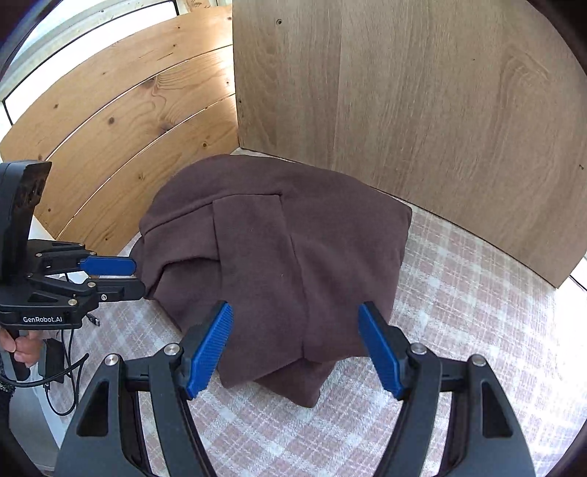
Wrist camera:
Q1. Give me the range from the camera to the spot at (190, 147). No need to be exact.
A1. 28 cm.

Q2. Which has the lower depth value, the spot at (190, 341) or the spot at (240, 103)?
A2. The spot at (190, 341).

Q3. Say the depth of the spot at (200, 331). No need to be exact.
A3. 8 cm.

Q4. What's the camera's distance to the spot at (232, 76)? No need to be exact.
A4. 27 cm.

Q5. How far off is the spot at (167, 394) from whoever took this picture? No need to be exact.
A5. 5 cm.

